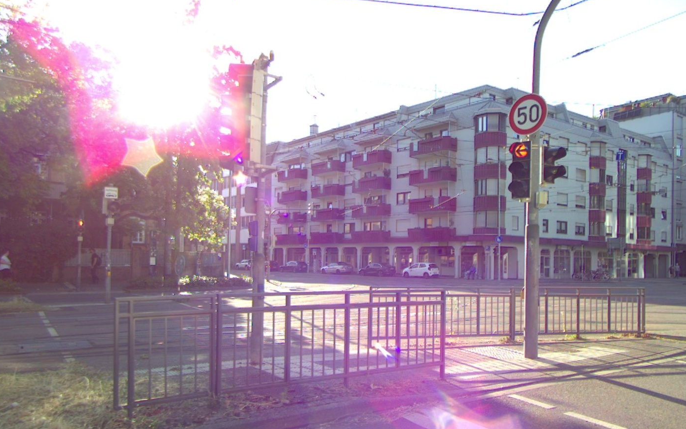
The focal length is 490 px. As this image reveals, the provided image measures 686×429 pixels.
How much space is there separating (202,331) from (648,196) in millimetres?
67988

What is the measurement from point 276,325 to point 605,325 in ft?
24.7

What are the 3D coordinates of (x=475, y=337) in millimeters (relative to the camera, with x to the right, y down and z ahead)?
(2327, 2100, 8632)

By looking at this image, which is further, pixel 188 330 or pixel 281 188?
pixel 281 188

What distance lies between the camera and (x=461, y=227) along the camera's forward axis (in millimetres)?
46713

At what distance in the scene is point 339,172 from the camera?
2348 inches

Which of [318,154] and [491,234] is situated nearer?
[491,234]

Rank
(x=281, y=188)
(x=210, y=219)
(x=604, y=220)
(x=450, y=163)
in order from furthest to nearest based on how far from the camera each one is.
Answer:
(x=281, y=188)
(x=604, y=220)
(x=450, y=163)
(x=210, y=219)

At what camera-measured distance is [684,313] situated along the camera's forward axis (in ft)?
45.1

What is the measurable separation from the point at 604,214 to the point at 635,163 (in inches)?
361

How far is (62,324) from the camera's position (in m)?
9.94

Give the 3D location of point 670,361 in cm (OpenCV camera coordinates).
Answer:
(457, 198, 696)

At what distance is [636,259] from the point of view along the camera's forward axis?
61.3m

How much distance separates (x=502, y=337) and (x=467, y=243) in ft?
142

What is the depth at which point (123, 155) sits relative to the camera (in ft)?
73.9

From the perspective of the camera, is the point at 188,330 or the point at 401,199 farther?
the point at 401,199

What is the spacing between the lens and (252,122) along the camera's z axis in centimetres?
587

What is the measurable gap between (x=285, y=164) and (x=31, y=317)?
189 ft

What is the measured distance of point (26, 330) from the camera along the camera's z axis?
898cm

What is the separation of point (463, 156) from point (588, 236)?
17.1m

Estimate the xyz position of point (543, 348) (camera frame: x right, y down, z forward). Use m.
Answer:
(3.14, 2.02, 7.72)

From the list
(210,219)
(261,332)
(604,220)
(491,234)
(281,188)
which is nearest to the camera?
(261,332)

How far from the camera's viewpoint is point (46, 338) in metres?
8.29
